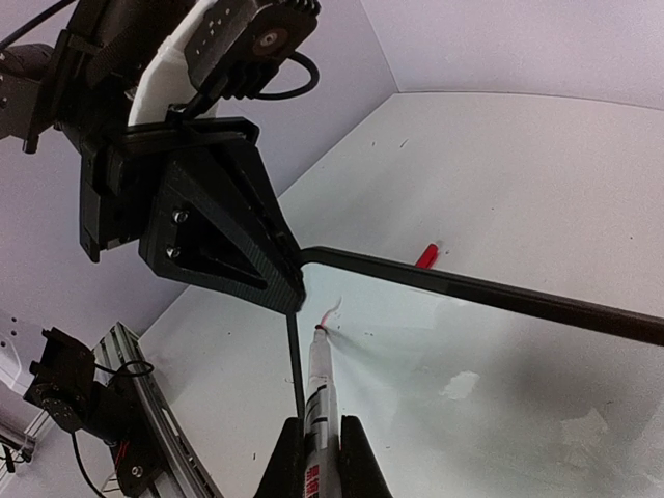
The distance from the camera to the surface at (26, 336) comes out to 26.6 cm.
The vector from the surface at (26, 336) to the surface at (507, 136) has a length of 64.6 cm.
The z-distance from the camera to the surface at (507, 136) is 45.3 cm.
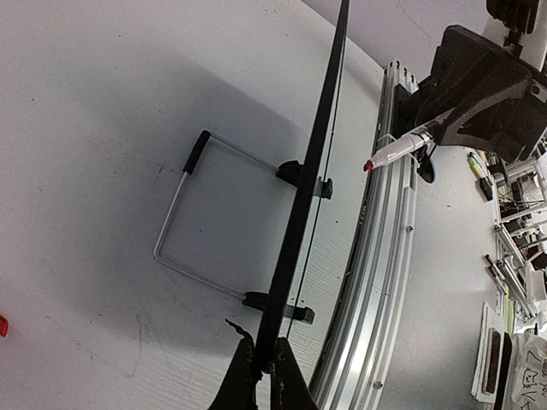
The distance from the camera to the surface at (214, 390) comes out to 22.9 cm.
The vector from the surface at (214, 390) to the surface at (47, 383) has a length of 15.3 cm.
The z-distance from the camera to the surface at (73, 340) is 18.9 cm.
